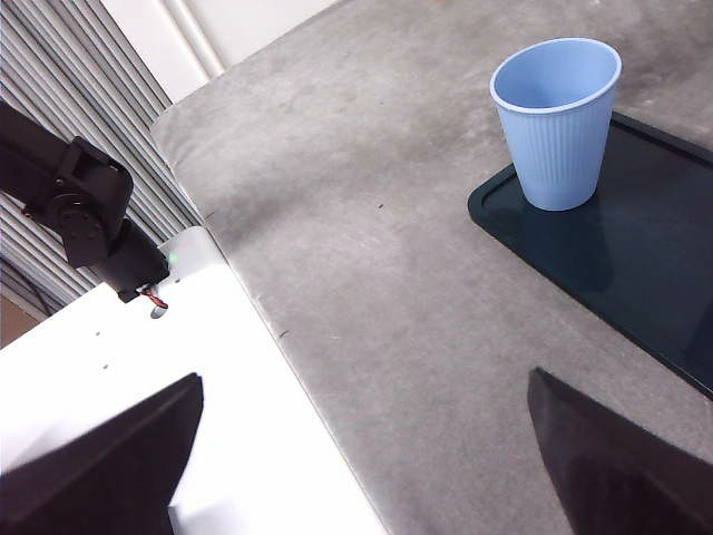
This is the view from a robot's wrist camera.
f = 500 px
The white platform at (265, 473) sideways from the fingers: how far? 0.071 meters left
Estimate how much forward motion is left before the fingertips draw level with the white platform at (265, 473). 0.174 meters
Tell me how much farther the gripper must advance to line up with the tray at (630, 253). 0.236 meters
Lateral offset direction of the tray at (630, 253) relative to the TCP: left or right? Right
